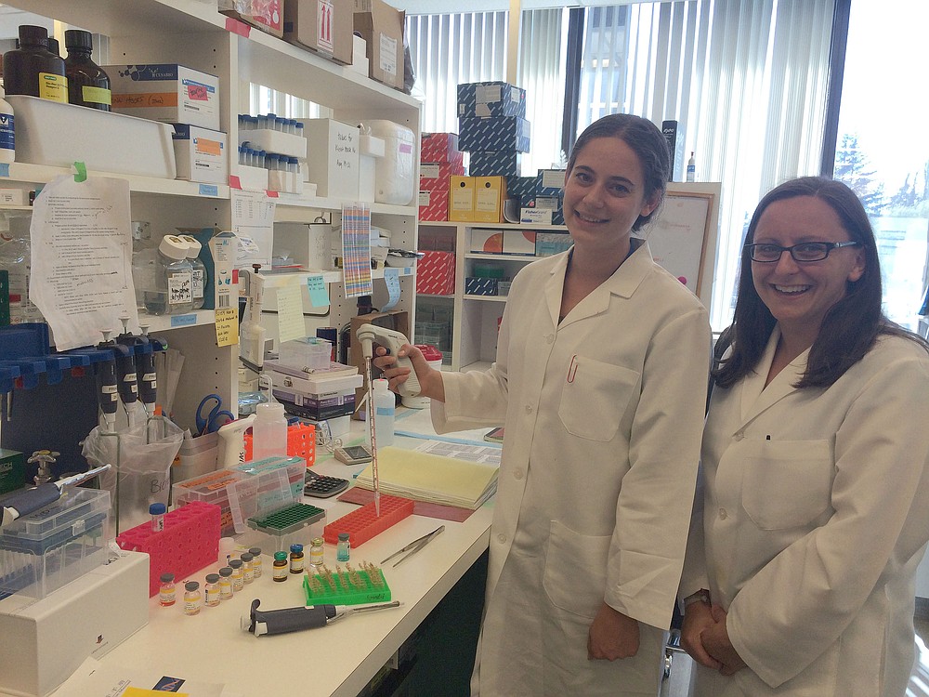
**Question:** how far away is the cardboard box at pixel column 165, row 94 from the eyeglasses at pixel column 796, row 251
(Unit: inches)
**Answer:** 41.4 in

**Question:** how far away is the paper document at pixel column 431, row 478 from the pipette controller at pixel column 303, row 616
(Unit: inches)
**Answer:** 23.3 in

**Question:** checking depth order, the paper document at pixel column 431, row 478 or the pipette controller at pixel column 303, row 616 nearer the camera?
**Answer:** The pipette controller

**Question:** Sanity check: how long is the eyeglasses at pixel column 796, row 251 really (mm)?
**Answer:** 173 mm

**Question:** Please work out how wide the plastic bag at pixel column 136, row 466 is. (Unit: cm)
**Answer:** 19.0 cm

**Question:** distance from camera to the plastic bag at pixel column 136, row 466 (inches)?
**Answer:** 65.1 in

